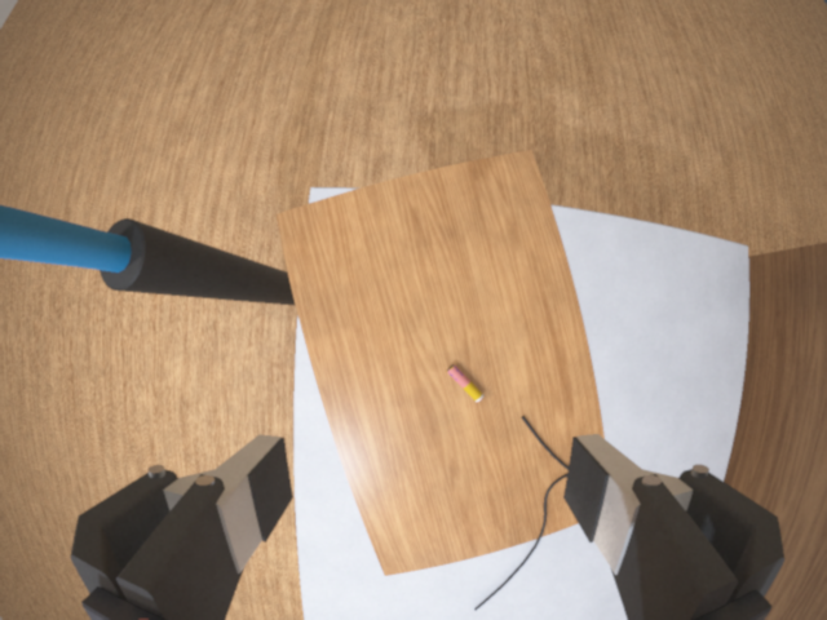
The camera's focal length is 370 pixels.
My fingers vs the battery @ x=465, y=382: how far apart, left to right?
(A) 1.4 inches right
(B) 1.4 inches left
A
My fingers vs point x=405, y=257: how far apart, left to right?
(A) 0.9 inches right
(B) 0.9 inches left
B
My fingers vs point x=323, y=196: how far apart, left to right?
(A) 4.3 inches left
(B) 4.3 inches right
A
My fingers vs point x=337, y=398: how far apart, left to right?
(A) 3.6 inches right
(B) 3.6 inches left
B
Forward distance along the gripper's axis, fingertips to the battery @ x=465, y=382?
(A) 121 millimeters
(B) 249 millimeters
B
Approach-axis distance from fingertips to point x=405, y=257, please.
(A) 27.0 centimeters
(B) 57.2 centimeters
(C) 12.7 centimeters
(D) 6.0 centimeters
A
